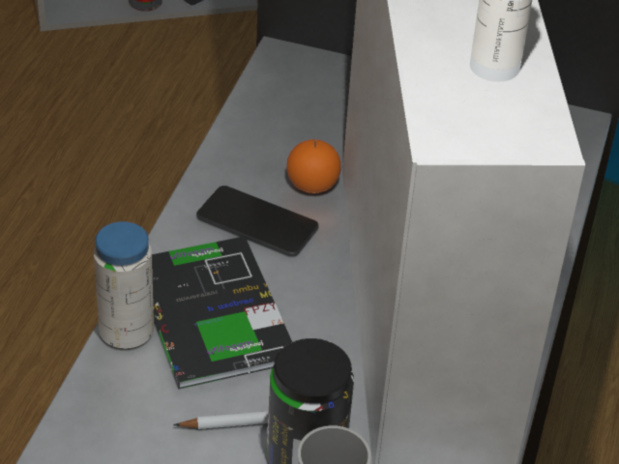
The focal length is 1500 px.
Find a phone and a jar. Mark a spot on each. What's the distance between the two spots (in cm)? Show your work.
Phone: at (257, 220), depth ≈ 193.5 cm
Jar: at (124, 284), depth ≈ 169.3 cm
Gap across the image ≈ 16.1 cm
Depth gap = 193.5 - 169.3 = 24.2 cm
Total distance = sqrt(gap across the image^2 + depth gap^2) = sqrt(16.1^2 + 24.2^2) = 29.1 cm
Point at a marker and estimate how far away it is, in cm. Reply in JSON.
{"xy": [226, 420], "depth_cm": 168.5}
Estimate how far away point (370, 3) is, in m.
1.68
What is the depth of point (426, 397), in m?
1.56
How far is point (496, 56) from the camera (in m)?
1.42
